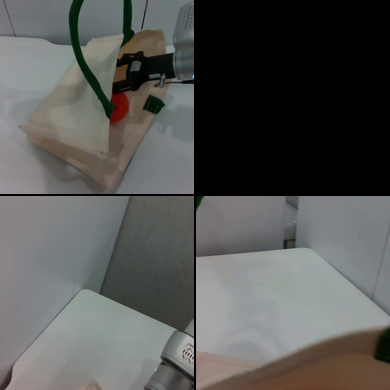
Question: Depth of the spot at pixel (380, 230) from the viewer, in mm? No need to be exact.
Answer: 523

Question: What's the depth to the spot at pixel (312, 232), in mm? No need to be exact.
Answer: 783

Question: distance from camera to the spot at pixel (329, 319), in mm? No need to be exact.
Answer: 497

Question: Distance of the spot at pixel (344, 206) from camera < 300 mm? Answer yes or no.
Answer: no

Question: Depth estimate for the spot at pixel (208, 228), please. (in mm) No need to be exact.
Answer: 695

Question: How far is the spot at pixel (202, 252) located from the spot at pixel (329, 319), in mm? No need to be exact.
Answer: 406

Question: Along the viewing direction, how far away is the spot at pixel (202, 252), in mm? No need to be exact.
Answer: 719

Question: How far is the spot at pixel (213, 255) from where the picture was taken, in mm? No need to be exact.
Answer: 739

